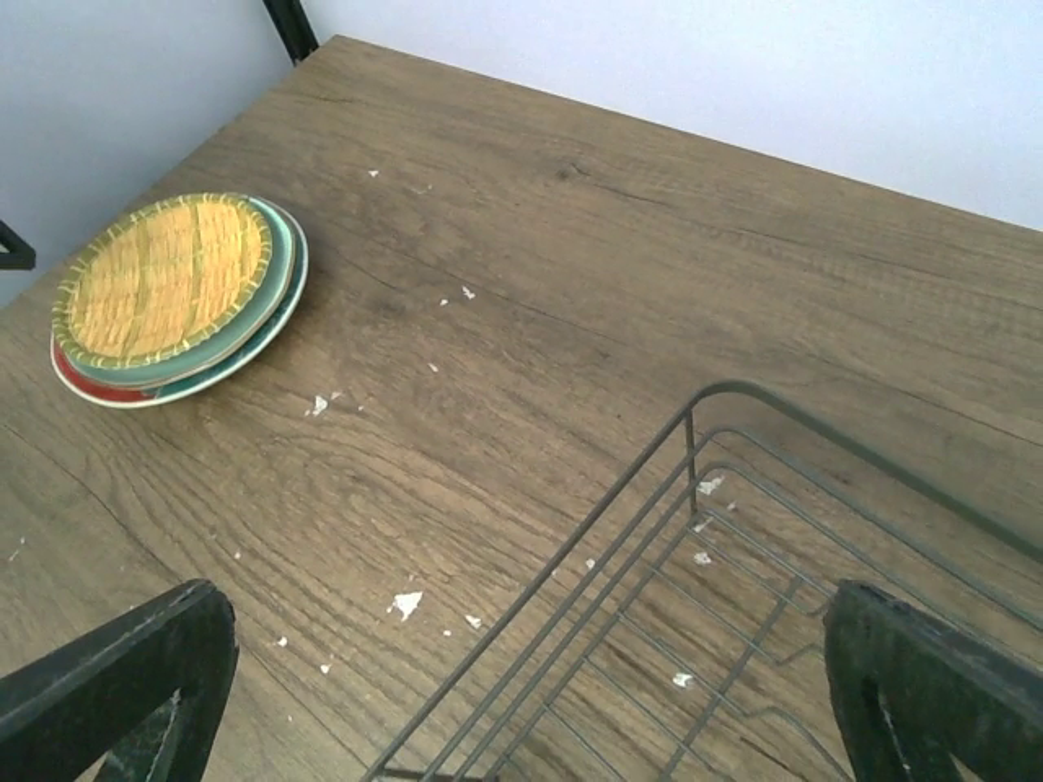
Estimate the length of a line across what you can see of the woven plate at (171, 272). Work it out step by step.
Real size ≈ 17.8 cm
Edges: (53, 334), (268, 227)
Size in pixels = √((268 − 53)² + (334 − 227)²) = 240 px
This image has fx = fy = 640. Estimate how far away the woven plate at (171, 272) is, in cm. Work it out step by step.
Distance = focal length × real size ÷ size in pixels = 640 × 17.8 ÷ 240 = 47.5 cm
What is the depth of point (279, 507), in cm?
42.4
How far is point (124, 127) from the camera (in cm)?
65.8
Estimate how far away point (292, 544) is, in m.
0.408
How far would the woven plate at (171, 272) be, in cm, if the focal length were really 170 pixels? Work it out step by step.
Distance = focal length × real size ÷ size in pixels = 170 × 17.8 ÷ 240 = 12.6 cm
